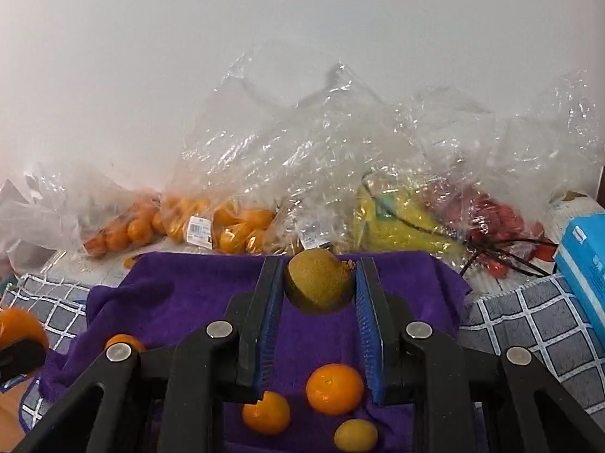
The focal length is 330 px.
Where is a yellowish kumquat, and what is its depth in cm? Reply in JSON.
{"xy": [355, 436], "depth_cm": 16.9}
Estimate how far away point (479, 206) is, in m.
0.331
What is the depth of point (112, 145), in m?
0.489
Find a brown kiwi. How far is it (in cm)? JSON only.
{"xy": [320, 280], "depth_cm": 10.7}
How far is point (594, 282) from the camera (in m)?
0.207
